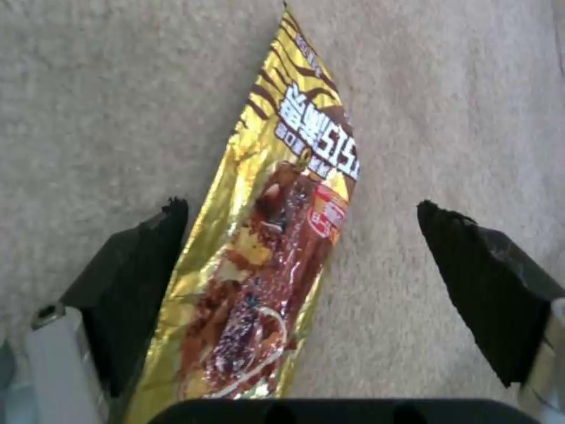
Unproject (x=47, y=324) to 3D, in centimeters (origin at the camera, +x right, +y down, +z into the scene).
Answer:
(-5.4, 1.9, 6.6)

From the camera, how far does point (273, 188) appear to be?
0.404 feet

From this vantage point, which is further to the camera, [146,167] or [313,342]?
[313,342]

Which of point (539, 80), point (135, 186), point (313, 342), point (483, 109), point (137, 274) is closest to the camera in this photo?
point (137, 274)

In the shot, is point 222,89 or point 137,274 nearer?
point 137,274

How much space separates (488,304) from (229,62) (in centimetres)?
12.2

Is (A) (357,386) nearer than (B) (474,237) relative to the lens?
No

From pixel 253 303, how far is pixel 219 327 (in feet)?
0.049

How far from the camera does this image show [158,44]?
119mm

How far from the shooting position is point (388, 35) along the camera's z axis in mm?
185

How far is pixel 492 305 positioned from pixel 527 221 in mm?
285

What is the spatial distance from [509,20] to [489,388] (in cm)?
27.9

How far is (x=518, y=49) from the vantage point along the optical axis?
311 millimetres

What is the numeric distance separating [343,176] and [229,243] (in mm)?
61

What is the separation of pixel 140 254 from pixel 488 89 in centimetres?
30.6

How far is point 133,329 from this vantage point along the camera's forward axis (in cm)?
8.5

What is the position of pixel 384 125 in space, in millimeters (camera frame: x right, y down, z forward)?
(65, -42, 182)

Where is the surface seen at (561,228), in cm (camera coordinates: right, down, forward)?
(34.2, 1.4, 34.9)

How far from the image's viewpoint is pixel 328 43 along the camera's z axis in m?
0.161

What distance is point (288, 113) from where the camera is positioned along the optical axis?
128 millimetres

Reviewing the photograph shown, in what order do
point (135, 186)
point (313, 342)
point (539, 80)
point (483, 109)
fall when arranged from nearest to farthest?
point (135, 186) < point (313, 342) < point (483, 109) < point (539, 80)

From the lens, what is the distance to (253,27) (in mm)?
138

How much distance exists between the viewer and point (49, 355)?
0.061 meters
